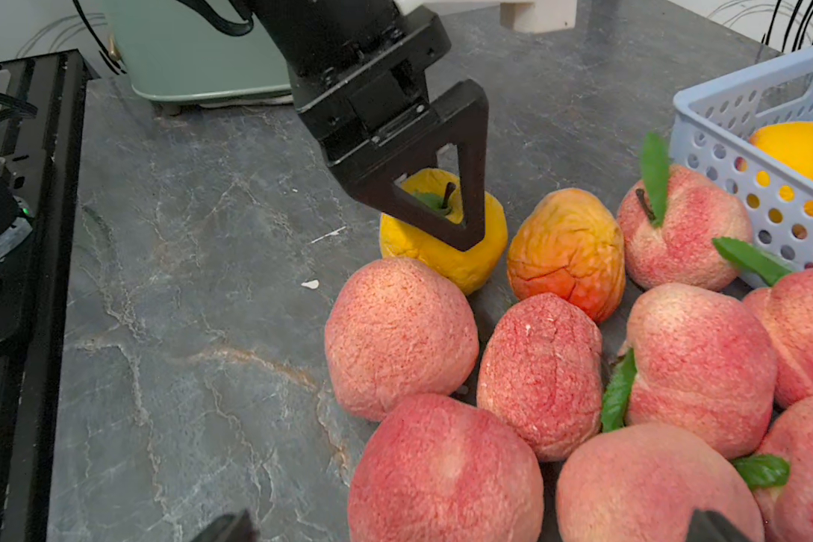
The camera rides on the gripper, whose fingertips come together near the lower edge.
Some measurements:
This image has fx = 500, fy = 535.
The orange peach at pixel (447, 484) lies roughly 7.4 cm from the fingertips.
